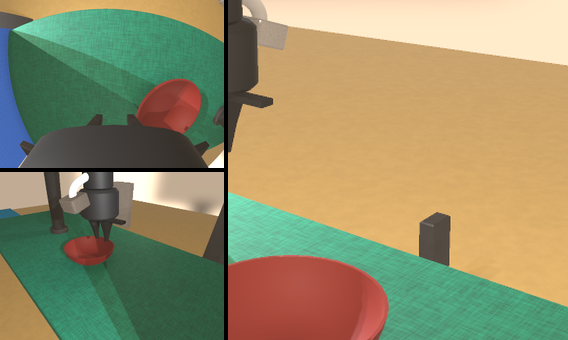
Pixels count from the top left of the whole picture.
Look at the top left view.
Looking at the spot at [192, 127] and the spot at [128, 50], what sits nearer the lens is the spot at [128, 50].
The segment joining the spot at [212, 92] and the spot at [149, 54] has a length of two hundred sixty-five millimetres.
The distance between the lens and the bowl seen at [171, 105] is two hundred thirty-six millimetres.
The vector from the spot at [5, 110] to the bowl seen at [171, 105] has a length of five hundred sixty-nine millimetres.
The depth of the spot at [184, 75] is two hundred fourteen millimetres.
